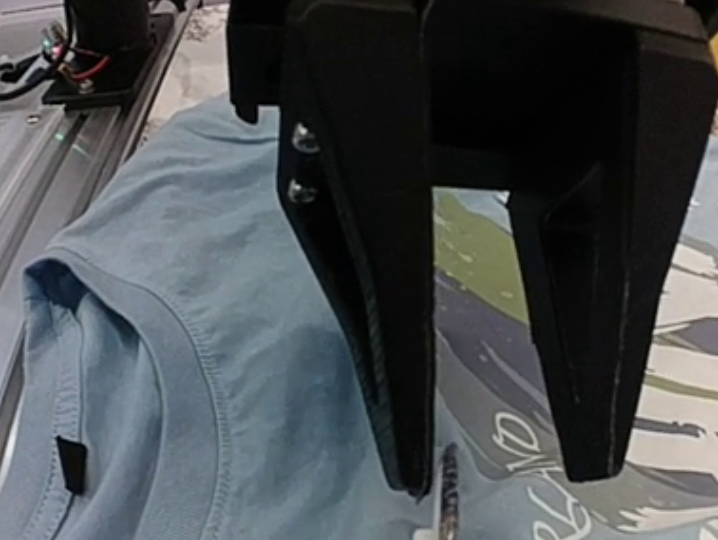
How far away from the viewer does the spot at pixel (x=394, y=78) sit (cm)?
I'd estimate 9.7 centimeters.
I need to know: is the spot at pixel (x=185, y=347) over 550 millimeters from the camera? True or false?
false
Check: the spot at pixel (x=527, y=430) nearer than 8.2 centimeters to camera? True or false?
false
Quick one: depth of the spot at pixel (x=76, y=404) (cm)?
19.8 centimeters.
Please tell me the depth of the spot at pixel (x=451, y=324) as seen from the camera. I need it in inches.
The spot at pixel (x=451, y=324) sits about 9.6 inches away.
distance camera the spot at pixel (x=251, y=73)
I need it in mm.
Its depth is about 139 millimeters.
